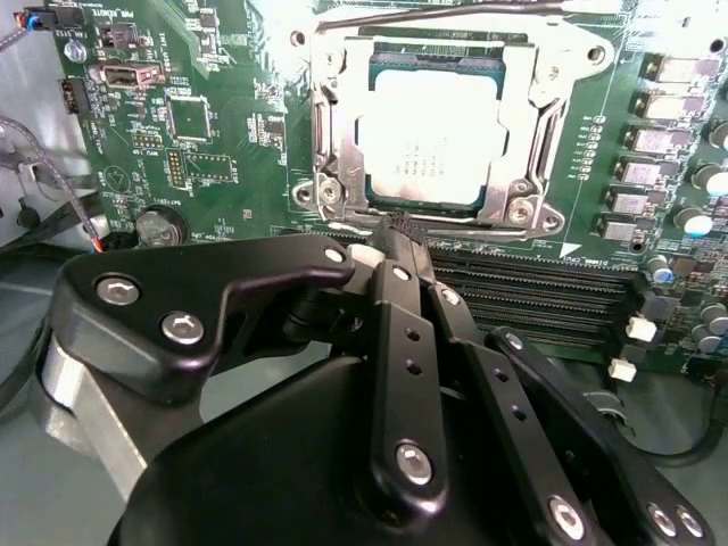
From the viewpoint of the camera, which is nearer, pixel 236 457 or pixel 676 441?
pixel 236 457

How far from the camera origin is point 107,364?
69mm

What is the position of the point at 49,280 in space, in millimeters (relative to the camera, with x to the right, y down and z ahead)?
(-166, 5, 236)

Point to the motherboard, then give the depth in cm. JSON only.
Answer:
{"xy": [216, 126], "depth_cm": 17.2}

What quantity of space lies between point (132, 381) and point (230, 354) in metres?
0.028

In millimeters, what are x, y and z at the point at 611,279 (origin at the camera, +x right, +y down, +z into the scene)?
(93, 3, 168)

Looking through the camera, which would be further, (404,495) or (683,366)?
(683,366)

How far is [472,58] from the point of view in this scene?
137 mm

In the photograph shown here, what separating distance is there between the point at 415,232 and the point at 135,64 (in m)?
0.120

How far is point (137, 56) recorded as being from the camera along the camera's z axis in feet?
0.537

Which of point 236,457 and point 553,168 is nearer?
point 236,457

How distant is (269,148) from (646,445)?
0.583ft

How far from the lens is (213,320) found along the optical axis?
76 millimetres

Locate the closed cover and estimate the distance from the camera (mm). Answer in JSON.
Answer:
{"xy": [535, 114], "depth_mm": 142}

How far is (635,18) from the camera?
12.8 centimetres

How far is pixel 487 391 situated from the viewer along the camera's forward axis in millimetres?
87

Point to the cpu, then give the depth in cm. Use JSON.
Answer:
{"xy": [431, 138], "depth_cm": 15.0}

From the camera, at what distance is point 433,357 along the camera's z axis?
8.9 cm

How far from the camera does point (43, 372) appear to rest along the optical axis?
7.5cm

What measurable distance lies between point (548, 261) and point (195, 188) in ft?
0.478
